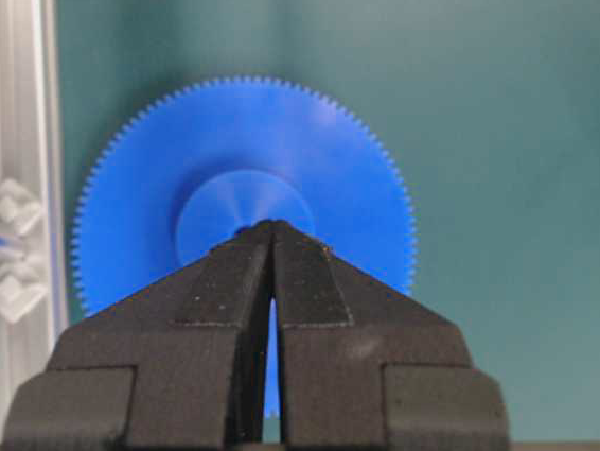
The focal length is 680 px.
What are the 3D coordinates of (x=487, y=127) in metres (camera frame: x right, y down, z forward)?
(0.091, -0.047, 0.328)

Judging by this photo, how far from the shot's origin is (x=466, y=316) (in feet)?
1.015

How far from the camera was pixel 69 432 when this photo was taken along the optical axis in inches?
3.06

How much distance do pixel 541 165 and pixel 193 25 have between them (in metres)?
0.182

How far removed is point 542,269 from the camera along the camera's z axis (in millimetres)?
316

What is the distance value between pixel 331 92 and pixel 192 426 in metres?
0.261

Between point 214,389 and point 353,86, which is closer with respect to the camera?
point 214,389

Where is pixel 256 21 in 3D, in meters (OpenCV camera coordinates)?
(-0.022, -0.101, 0.333)

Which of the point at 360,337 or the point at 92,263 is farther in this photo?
the point at 92,263

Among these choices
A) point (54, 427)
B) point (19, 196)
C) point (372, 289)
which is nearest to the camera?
point (54, 427)

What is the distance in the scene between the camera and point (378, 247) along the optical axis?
11.74 inches

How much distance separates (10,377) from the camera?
0.924ft

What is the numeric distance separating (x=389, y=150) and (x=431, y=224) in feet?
0.133

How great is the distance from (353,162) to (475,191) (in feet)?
0.206

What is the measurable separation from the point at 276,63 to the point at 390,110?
6.1cm

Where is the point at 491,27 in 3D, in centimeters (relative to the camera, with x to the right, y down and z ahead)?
(9.7, -10.0, 34.0)

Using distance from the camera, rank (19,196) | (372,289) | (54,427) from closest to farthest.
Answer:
(54,427), (372,289), (19,196)

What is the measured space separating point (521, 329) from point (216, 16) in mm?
209

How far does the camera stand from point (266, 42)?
33.1 cm

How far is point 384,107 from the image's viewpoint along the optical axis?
0.327 metres

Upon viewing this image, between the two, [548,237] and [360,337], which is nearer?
[360,337]

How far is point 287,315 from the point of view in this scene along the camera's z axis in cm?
10.4

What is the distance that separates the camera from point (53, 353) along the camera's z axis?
0.093 m
